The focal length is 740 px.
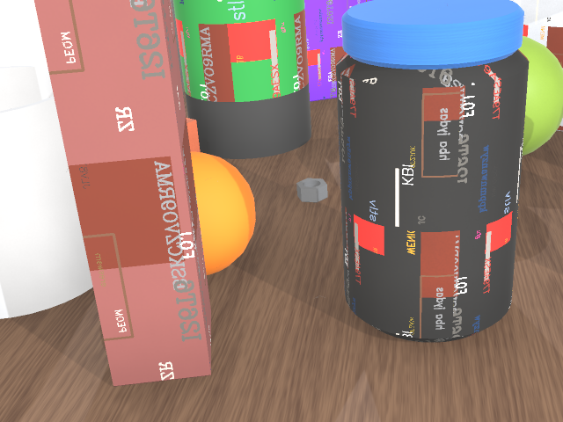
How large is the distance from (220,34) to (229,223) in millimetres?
180

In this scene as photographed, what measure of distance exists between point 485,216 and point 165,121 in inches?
4.72

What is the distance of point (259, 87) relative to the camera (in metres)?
0.481

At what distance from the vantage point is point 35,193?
12.64 inches

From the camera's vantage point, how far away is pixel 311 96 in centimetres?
61.1

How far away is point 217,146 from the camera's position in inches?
19.79

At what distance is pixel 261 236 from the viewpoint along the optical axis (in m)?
0.393

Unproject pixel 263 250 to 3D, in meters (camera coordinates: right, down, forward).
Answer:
(-0.009, 0.020, 0.379)

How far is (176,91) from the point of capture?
254 mm

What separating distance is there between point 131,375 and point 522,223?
0.218 meters

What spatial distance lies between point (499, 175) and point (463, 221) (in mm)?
21

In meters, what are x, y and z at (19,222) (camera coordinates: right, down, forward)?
(-0.113, 0.005, 0.321)

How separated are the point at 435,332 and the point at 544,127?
201 millimetres

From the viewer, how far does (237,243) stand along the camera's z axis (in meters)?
0.341

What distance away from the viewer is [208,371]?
28.5 cm

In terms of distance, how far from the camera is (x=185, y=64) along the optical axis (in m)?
0.497

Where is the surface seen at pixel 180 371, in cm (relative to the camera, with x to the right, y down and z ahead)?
(-3.9, 6.2, 28.4)
